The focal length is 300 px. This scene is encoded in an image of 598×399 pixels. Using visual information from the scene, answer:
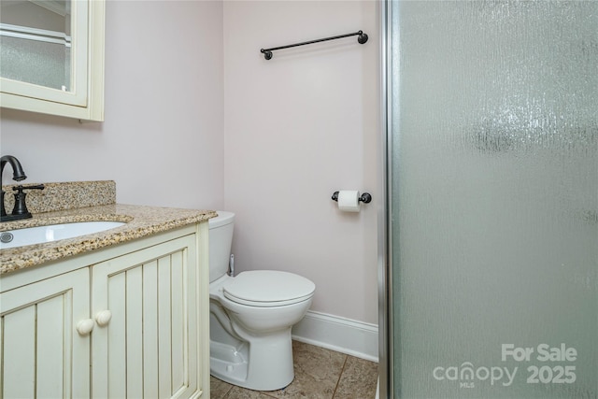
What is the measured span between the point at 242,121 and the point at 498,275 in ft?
5.09

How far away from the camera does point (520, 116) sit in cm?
88

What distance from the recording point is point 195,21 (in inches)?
65.9

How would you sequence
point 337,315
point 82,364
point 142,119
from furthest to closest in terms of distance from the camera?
point 337,315
point 142,119
point 82,364

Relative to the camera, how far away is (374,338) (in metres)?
1.61

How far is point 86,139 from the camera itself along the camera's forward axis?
1.16 metres

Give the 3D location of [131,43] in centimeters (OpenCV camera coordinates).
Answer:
(-74, -69, 132)

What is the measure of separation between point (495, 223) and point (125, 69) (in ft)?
5.06

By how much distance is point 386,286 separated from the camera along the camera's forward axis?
43.0 inches

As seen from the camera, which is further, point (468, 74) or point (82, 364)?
point (468, 74)

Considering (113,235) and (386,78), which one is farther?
(386,78)

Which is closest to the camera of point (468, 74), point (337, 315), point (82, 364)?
point (82, 364)

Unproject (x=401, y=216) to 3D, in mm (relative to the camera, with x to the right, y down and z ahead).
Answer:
(366, 60, 1071)

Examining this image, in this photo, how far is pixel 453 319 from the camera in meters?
0.98

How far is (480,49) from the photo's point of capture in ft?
3.07

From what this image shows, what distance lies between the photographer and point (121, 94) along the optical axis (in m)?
1.28

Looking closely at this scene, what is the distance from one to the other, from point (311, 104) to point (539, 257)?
49.5 inches

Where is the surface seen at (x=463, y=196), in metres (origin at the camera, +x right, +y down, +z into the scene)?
(0.53, -0.01, 0.96)

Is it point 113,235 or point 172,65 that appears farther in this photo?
point 172,65

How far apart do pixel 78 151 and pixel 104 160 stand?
0.34ft

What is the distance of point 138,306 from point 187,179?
3.16 ft

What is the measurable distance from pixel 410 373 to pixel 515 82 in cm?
101

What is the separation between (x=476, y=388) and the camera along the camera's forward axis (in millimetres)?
952
